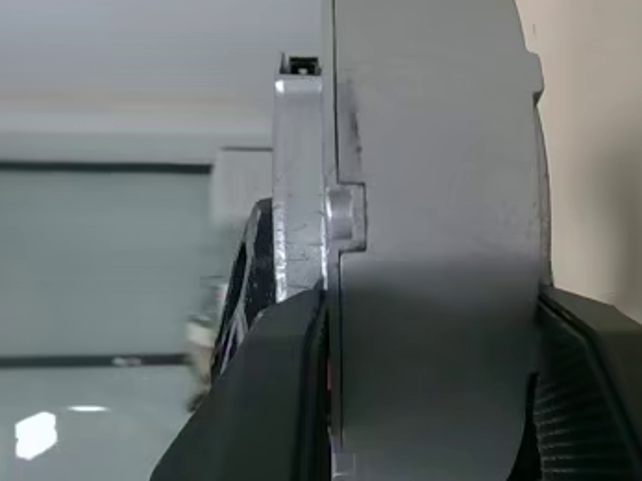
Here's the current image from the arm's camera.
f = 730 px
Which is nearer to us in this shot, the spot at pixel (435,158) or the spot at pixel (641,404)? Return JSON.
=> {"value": "spot at pixel (641,404)"}
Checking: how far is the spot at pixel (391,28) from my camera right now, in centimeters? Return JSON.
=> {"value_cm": 10.1}
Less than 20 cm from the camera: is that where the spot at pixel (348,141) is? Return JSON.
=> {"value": true}
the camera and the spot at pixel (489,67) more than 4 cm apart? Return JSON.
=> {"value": true}
